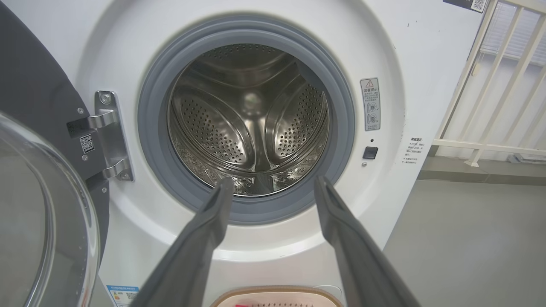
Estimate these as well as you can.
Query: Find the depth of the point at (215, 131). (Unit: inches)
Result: 27.0 inches.
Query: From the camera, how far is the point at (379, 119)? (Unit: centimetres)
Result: About 34.3 centimetres from the camera.
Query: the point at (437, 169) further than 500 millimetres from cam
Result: Yes
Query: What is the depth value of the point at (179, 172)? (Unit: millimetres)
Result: Depth: 385 millimetres.
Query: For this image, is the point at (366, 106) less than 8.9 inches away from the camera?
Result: No
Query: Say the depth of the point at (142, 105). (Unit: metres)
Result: 0.301 metres, roughly.
